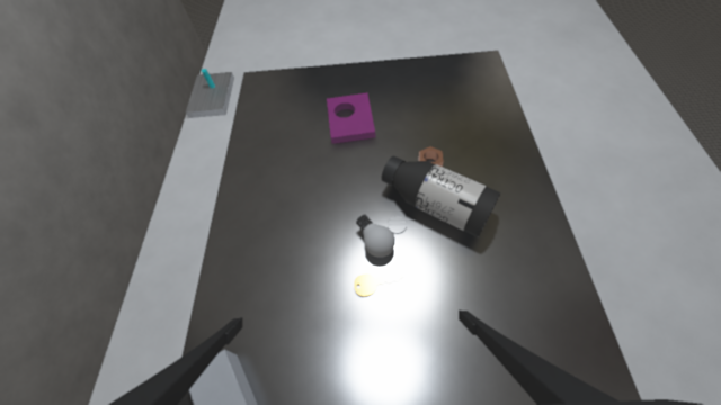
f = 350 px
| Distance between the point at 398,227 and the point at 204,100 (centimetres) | 32.3 |
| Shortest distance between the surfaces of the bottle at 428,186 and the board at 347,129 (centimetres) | 6.1 |
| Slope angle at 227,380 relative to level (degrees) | 0 |
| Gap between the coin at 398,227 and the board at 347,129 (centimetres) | 11.5 |
